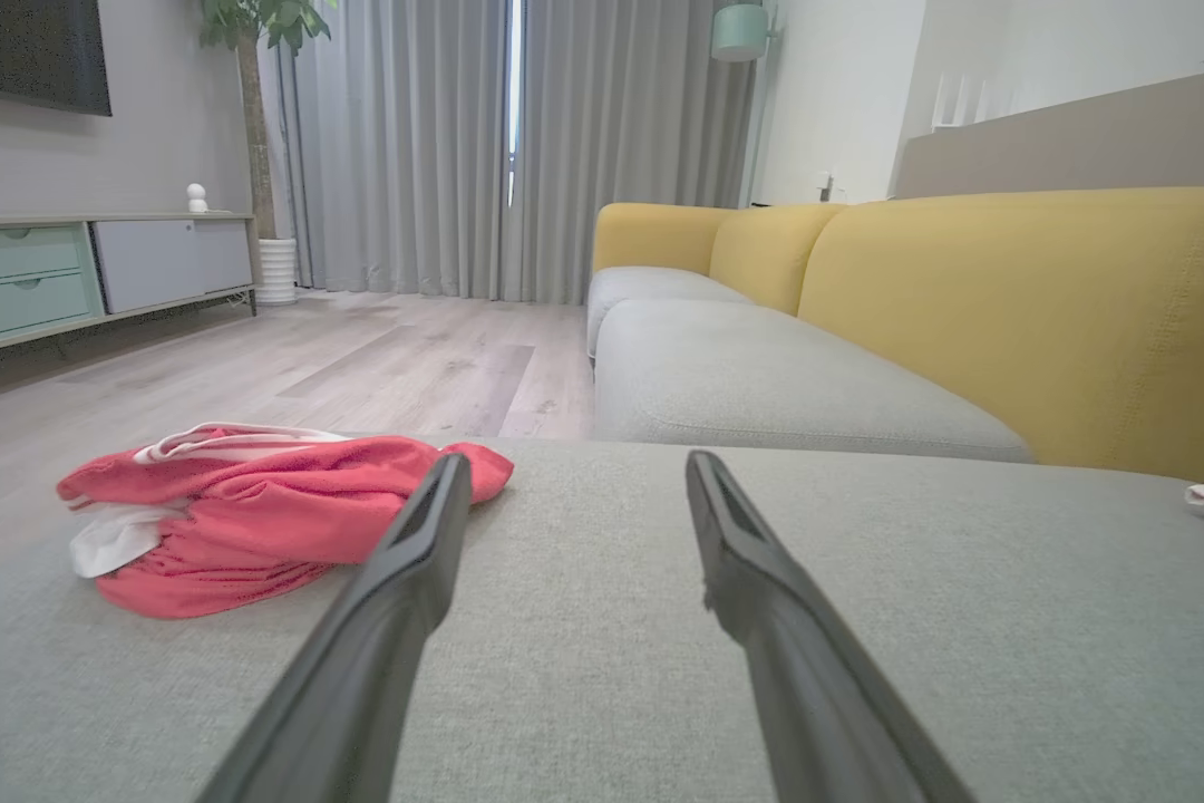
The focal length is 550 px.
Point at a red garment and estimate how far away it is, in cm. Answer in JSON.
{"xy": [294, 509], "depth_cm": 26.6}
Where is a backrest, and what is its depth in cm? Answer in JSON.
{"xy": [1083, 308], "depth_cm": 70.4}
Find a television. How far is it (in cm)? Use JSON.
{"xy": [2, 48], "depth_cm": 164.2}
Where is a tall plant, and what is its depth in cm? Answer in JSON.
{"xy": [241, 29], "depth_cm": 264.2}
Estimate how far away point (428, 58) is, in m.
3.31
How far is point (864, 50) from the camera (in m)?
1.94
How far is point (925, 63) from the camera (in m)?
1.63
